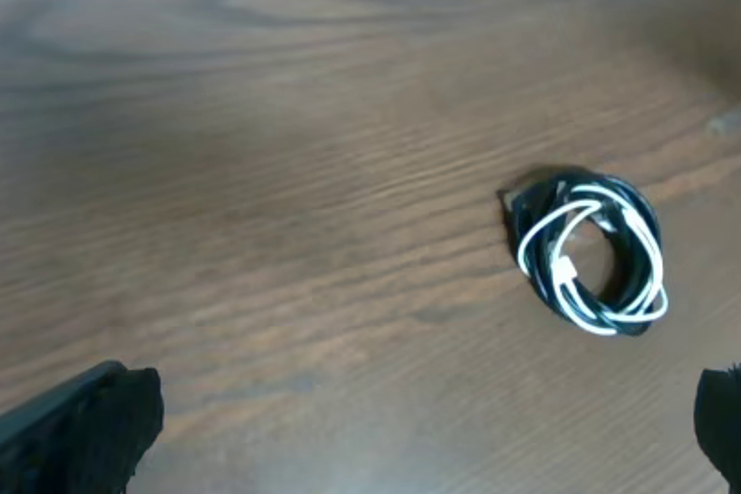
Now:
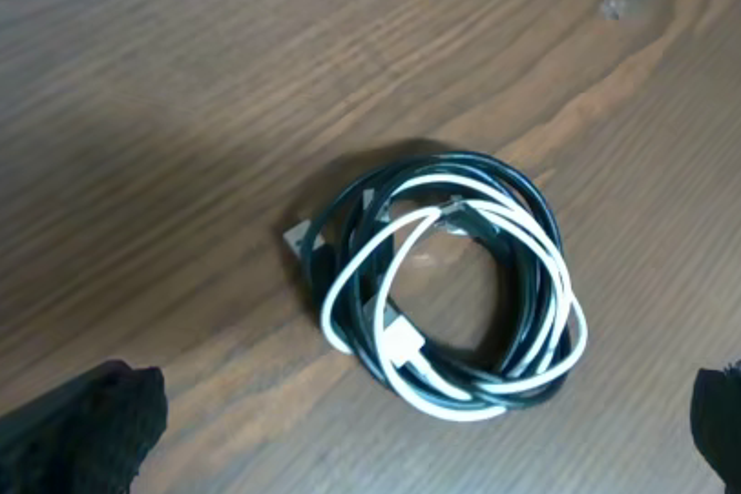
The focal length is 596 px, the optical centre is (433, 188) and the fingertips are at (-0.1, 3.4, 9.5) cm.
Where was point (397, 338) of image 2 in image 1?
[563, 266]
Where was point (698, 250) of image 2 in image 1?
out of view
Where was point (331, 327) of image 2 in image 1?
[523, 251]
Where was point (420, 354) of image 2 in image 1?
[572, 282]
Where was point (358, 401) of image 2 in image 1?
[523, 303]
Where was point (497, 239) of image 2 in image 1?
[625, 235]
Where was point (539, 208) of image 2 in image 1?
[652, 225]
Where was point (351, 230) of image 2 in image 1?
[547, 201]
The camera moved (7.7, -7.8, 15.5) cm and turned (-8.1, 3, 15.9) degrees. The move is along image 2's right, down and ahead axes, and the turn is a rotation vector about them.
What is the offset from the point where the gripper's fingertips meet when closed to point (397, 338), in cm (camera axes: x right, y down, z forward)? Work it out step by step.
In image 1: (563, 266)
Lens distortion: small
Corrected for the turn = (563, 266) rotated by (8.1, -3, -15.9) degrees = (535, 148)
Parallax in y = 148 − 338 = -190 px
Pixels from centre = 148 − 188 = -40 px
Depth = (focal length × move down − pixels from centre × move ahead) / parallax = (596 × (-7.8) − (-40) × 15.5) / (-190) = (-4648.8 − (-620)) / (-190) = -4028.8 / (-190) = 21.2 cm
Right of the camera = (x − centre x) × depth / focal length = (397 − 433) × 21.2 / 596 = -1.3 cm
Down from the camera = (y − centre y) × depth / focal length = (338 − 188) × 21.2 / 596 = 5.3 cm
From the fingertips = (right, down, depth) − fingertips = (-1.3, 5.3, 21.2) − (-0.1, 3.4, 9.5) = (-1.2, 1.9, 11.7) cm
Is that point where the fingertips would close? no
